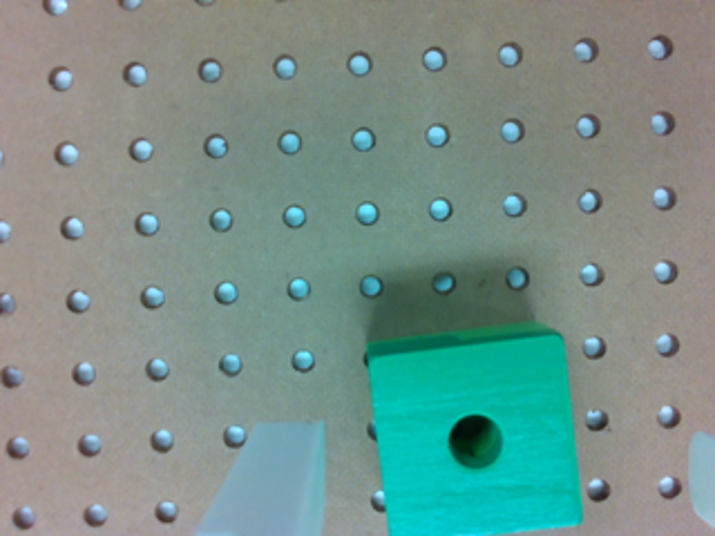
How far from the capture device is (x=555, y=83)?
0.762 ft

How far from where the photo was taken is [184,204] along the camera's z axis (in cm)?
23.5

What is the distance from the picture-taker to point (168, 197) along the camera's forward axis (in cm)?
23.5

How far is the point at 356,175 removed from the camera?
234 mm

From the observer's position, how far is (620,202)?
0.235m

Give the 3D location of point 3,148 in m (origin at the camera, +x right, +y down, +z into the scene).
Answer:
(-0.120, -0.040, 0.234)

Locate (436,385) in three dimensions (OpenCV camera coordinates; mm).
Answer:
(23, 36, 208)

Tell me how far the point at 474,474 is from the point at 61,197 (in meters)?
0.164

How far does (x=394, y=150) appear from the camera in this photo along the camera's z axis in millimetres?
234

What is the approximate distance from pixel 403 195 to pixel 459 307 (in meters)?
0.043

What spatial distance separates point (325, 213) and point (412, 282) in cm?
3.8

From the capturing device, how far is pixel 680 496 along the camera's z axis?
0.242 meters

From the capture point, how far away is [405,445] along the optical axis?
0.209m

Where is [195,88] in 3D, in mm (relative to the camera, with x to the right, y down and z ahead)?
(-55, -60, 233)

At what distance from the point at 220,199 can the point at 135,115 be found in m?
0.040

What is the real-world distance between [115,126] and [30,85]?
0.031 metres

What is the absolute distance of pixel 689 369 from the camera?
239mm

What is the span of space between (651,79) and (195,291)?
0.170m

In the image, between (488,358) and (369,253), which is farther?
(369,253)

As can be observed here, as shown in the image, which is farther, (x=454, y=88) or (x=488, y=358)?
(x=454, y=88)
